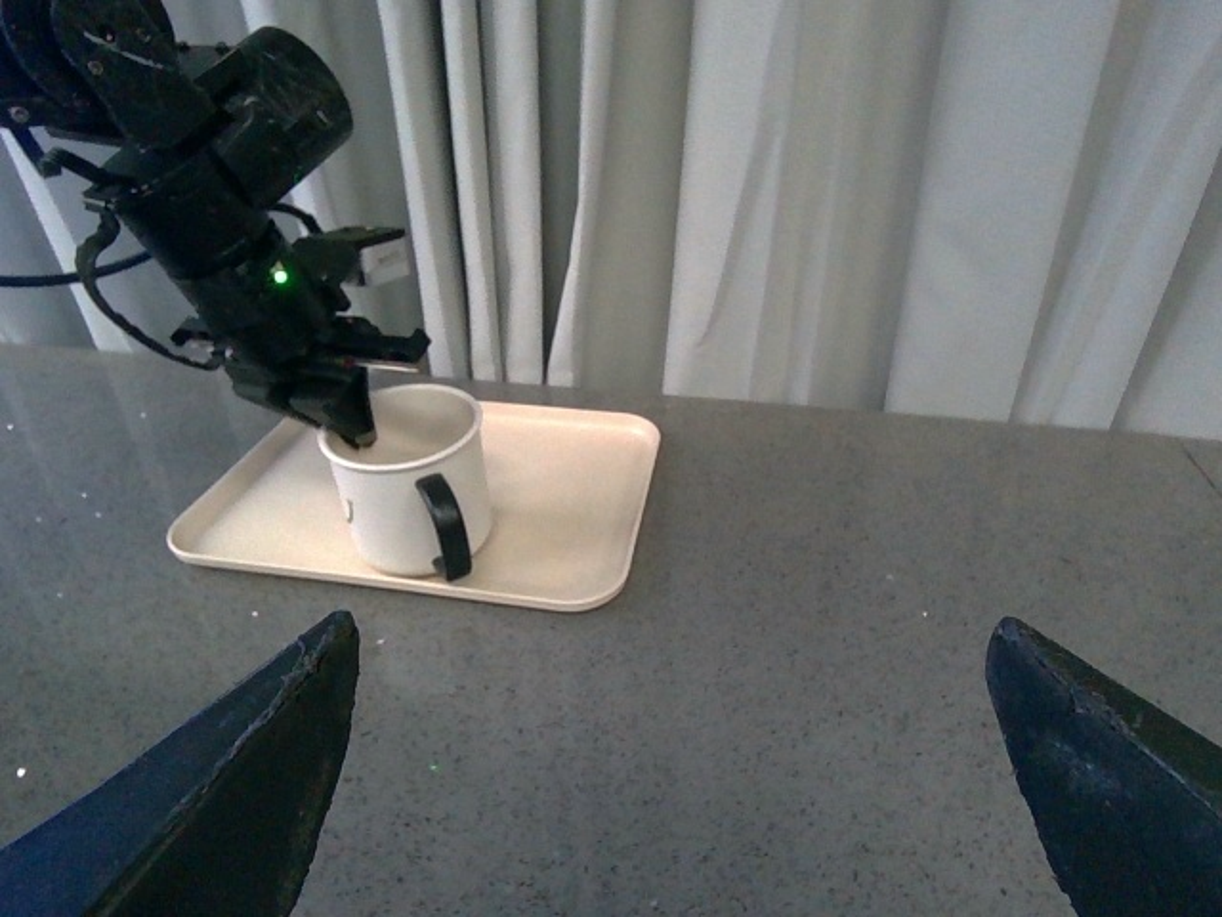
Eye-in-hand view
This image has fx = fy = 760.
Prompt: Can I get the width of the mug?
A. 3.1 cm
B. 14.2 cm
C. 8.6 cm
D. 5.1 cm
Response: C. 8.6 cm

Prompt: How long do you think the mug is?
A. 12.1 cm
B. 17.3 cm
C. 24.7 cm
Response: A. 12.1 cm

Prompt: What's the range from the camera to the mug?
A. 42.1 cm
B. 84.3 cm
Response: A. 42.1 cm

